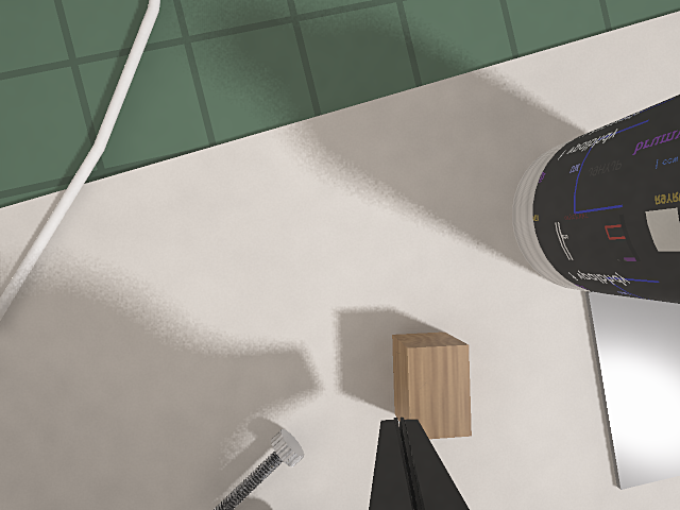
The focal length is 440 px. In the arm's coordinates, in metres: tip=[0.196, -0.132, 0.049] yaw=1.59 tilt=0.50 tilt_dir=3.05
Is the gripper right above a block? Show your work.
Block: at (432, 383)
Where the gripper would land: (378, 399)
Offset right in the image ≈ 0.013 m
Offset up in the image ≈ 0.013 m
Image right, in the arm's axes = (cos(yaw), sin(yaw)) = (cos(1.59), sin(1.59)) = (-0.019, 1.000)
Image up, in the arm's axes = (-sin(yaw), cos(yaw)) = (-1.000, -0.019)
Move = offset right · image right + offset up · image up = 0.013 · (-0.019, 1.000) + 0.013 · (-1.000, -0.019) = (-0.013, 0.013) m
New position = tip + move = (0.196, -0.132) + (-0.013, 0.013) = (0.183, -0.119) m
Distance to move = √((-0.013)² + 0.013²) = 0.018 m
Lined up (within 0.02 m)? 0.018 < 0.02, so yes
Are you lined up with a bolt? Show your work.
Bolt: at (283, 453)
Where the gripper would land: (378, 399)
Offset right in the image ≈ -0.034 m
Offset up in the image ≈ -0.012 m
Image right, in the arm's axes = (cos(yaw), sin(yaw)) = (cos(1.59), sin(1.59)) = (-0.019, 1.000)
Image up, in the arm's axes = (-sin(yaw), cos(yaw)) = (-1.000, -0.019)
Move = offset right · image right + offset up · image up = -0.034 · (-0.019, 1.000) + (-0.012) · (-1.000, -0.019) = (0.013, -0.034) m
New position = tip + move = (0.196, -0.132) + (0.013, -0.034) = (0.209, -0.166) m
Distance to move = √(0.013² + (-0.034)²) = 0.036 m
Lined up (within 0.02 m)? 0.036 ≥ 0.02, so no
